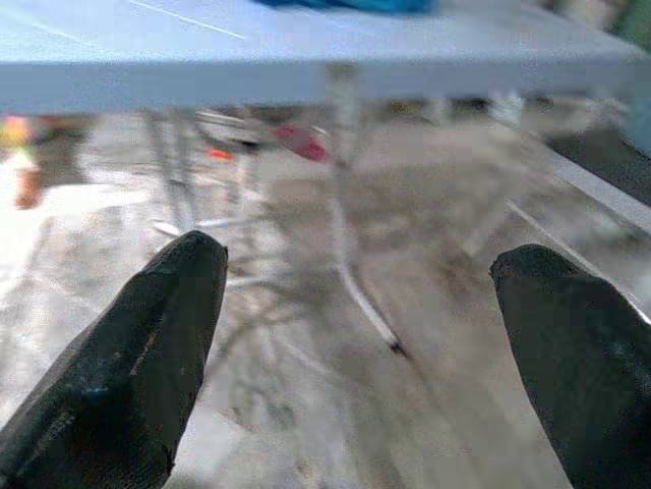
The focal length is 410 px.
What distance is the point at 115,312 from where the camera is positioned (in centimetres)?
6.5

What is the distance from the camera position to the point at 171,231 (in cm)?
126.0

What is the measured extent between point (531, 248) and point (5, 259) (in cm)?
142.6

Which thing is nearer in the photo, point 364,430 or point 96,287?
point 364,430

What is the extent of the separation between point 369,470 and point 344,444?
67 millimetres

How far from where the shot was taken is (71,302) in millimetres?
1047

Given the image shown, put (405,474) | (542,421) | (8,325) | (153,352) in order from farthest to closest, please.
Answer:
(8,325) → (405,474) → (542,421) → (153,352)

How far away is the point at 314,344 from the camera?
37.72 inches

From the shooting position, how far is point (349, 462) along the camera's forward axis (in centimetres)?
80.1

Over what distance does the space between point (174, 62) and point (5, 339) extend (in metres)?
0.948

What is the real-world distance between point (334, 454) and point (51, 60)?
0.784 meters

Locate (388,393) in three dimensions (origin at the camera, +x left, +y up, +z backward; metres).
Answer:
(-0.140, -0.334, -0.889)

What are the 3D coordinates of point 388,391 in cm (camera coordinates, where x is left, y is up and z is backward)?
(-14.0, -33.0, -89.1)

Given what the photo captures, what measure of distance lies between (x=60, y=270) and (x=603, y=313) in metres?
1.317

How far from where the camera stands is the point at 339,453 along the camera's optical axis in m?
0.809

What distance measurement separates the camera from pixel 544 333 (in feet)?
0.259

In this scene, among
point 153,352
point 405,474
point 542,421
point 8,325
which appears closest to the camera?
point 153,352

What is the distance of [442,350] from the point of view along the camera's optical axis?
96.7 centimetres

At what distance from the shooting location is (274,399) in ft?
2.850

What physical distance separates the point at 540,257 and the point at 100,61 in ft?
1.208

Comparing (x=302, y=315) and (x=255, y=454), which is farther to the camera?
(x=302, y=315)

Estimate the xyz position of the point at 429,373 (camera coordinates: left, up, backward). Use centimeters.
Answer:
(-24.0, -30.2, -92.4)

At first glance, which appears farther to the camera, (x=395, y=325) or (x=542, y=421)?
(x=395, y=325)
